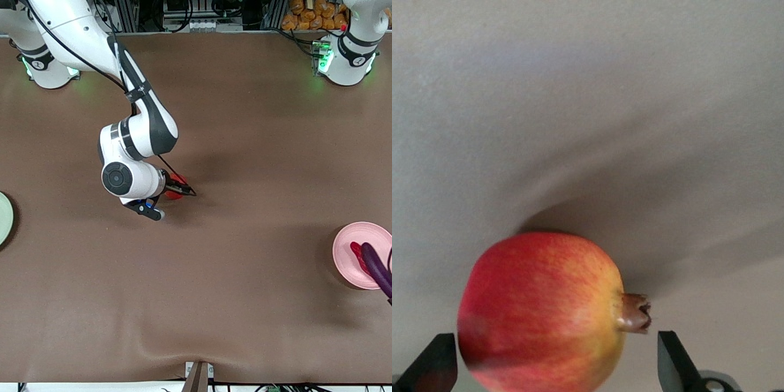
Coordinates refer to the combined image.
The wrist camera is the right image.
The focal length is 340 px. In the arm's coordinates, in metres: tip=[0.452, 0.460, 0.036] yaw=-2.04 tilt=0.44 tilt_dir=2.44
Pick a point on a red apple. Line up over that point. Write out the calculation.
Red apple: at (542, 319)
Going straight down, the gripper lands at: (556, 337)
Offset right in the image ≈ -0.001 m
Offset up in the image ≈ 0.035 m
Image right, in the arm's axes = (cos(yaw), sin(yaw)) = (cos(-2.04), sin(-2.04)) = (-0.452, -0.892)
Image up, in the arm's axes = (-sin(yaw), cos(yaw)) = (0.892, -0.452)
Move = offset right · image right + offset up · image up = -0.001 · (-0.452, -0.892) + 0.035 · (0.892, -0.452) = (0.032, -0.015) m
Target = tip + move = (0.452, 0.460) + (0.032, -0.015) = (0.484, 0.445) m
Distance to move = √(0.032² + (-0.015)²) = 0.035 m
Lined up before moving (within 0.02 m)? 0.035 ≥ 0.02, so no
